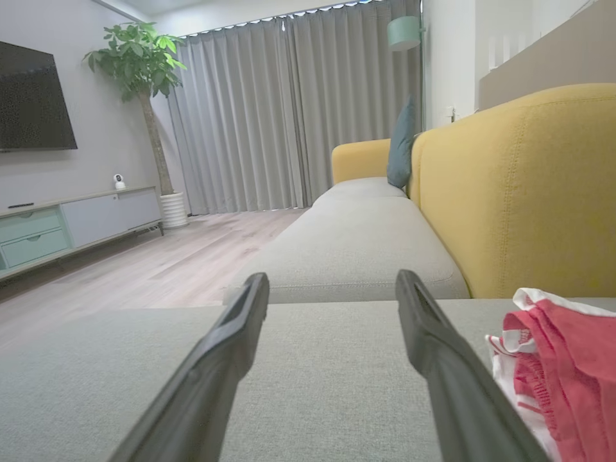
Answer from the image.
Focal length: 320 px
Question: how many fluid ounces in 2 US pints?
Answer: 2 US pints is 32 US fluid ounces.

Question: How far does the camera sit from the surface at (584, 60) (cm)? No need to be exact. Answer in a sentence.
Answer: I'd say 75cm.

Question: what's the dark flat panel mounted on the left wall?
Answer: a TV

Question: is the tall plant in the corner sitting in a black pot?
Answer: No, the pot it's in is white.

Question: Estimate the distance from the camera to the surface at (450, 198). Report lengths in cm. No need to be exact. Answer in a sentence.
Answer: I'd say 86cm.

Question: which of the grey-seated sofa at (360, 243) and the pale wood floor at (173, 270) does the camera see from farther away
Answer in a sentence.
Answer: The more distant is the pale wood floor.

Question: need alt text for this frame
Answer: Gripper's-eye view over a sofa in a living room with closed curtains, a wall-mounted TV and a tall potted plant.

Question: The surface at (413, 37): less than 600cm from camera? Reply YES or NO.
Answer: YES.

